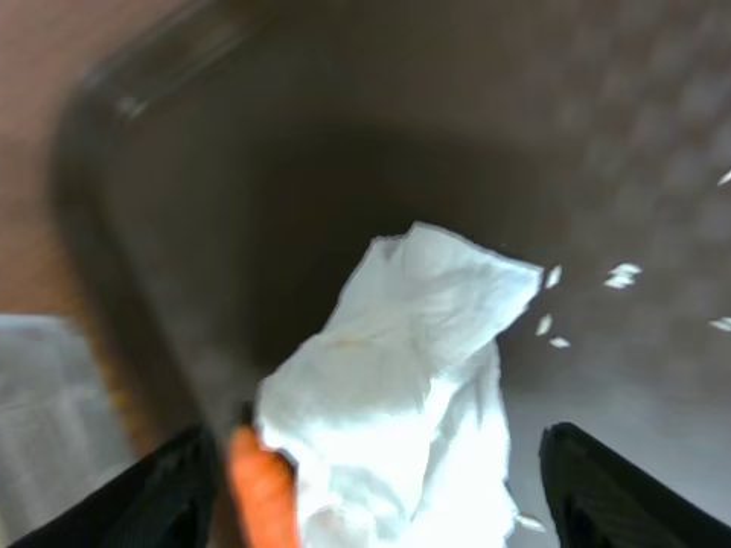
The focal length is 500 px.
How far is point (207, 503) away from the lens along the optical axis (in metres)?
0.094

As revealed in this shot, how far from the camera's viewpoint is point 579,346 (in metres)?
0.154

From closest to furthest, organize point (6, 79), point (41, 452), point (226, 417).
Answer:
point (41, 452), point (226, 417), point (6, 79)

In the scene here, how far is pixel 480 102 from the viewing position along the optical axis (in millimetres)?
166

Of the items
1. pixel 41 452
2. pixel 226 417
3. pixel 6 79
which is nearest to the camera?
pixel 41 452

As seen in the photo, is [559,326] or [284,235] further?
[284,235]

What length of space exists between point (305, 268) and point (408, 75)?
0.076 m

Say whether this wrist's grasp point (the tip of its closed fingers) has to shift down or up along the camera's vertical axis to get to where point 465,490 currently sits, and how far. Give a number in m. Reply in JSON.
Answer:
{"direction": "down", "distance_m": 0.033}

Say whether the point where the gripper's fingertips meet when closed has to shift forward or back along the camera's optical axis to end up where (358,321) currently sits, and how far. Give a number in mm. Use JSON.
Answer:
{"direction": "forward", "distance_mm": 58}

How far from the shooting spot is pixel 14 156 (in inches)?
8.07

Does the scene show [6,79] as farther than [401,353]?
Yes

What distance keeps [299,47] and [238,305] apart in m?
0.096

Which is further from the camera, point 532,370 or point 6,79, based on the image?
point 6,79

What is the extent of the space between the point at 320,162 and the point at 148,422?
11.2cm

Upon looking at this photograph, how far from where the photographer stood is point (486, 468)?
152 millimetres

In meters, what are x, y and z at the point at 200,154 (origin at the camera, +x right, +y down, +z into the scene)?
(-0.061, -0.044, 0.185)

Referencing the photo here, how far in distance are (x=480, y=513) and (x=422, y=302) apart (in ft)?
0.225

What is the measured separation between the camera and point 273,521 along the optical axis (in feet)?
0.501

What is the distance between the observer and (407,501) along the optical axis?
14.7 centimetres

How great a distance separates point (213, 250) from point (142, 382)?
54 mm

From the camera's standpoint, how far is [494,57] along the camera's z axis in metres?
0.166

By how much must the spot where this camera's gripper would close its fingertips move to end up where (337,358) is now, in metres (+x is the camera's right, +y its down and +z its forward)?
(-0.010, -0.008, 0.055)

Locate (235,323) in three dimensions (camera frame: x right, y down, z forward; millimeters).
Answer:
(-46, 18, 177)

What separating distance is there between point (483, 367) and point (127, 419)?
0.418ft

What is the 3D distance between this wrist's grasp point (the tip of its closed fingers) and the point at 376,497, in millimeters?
60

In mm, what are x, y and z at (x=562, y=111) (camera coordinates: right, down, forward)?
(65, -53, 160)

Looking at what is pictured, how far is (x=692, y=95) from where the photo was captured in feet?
0.501
